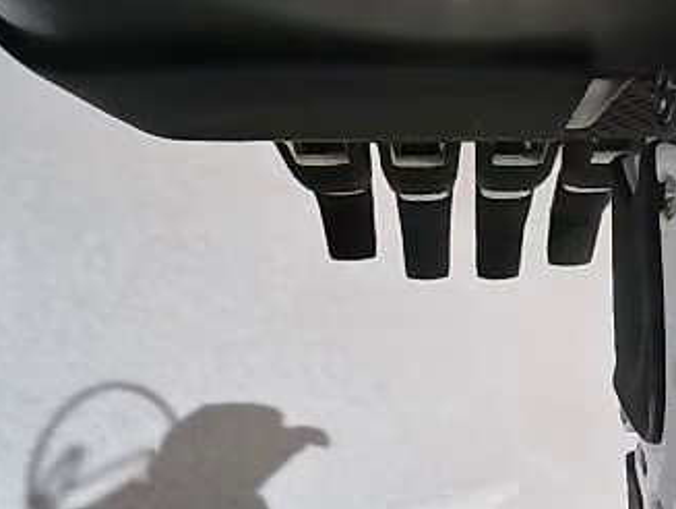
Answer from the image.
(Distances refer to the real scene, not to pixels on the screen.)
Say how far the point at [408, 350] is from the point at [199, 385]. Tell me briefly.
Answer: Approximately 20.0 cm.
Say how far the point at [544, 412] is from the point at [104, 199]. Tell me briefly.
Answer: Approximately 47.7 cm.
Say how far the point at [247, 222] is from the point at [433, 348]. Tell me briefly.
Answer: Approximately 22.2 cm.
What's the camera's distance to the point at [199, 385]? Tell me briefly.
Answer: Estimated at 61.6 cm.
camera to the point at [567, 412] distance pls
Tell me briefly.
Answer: 69.4 cm or so.
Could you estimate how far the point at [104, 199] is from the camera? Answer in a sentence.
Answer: Its depth is about 66.9 cm.
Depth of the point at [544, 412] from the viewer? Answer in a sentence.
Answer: That's 68.7 cm.
